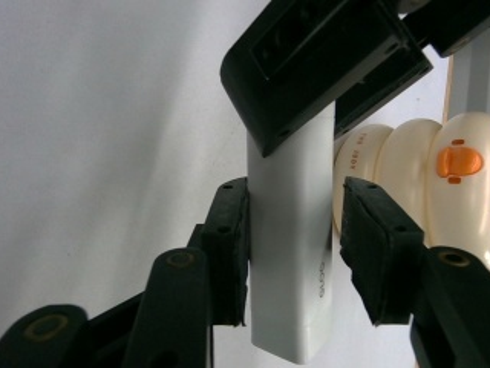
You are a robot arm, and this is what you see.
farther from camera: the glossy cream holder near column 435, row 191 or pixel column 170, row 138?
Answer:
The glossy cream holder near column 435, row 191
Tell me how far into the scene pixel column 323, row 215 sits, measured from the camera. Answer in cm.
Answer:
About 8.1 cm
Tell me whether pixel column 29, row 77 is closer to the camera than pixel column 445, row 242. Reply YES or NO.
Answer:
YES
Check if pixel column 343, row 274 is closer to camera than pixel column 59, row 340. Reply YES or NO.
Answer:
NO
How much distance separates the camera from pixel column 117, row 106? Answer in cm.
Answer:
About 13.0 cm
